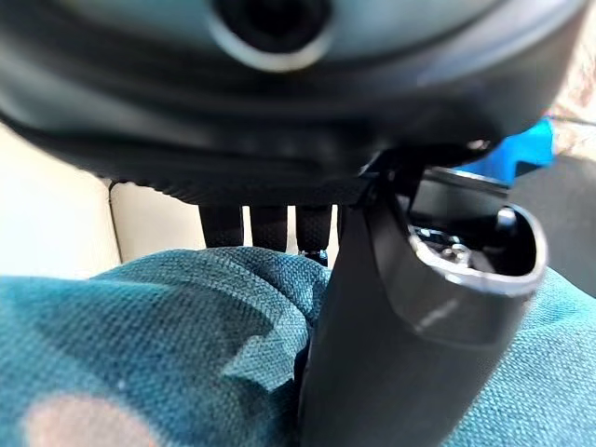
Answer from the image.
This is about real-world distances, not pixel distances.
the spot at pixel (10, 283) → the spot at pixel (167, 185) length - 50 millimeters
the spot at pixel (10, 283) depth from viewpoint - 73 millimeters
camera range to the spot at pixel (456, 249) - 61 millimeters
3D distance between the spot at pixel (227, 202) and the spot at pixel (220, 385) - 50 millimeters
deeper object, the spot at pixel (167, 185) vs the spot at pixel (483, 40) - The spot at pixel (167, 185)
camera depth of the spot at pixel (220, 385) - 77 millimeters
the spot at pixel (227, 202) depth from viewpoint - 79 millimeters
